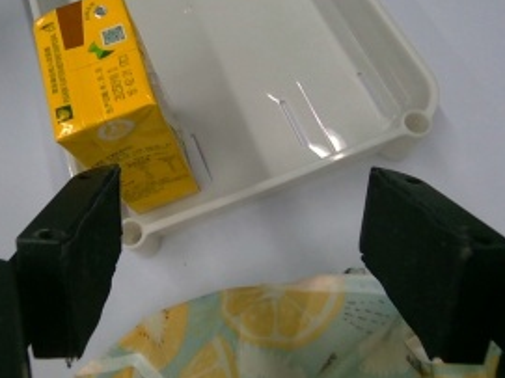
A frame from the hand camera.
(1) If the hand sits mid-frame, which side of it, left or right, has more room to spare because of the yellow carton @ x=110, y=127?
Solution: Right.
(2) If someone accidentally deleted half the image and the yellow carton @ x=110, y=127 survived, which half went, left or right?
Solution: Right.
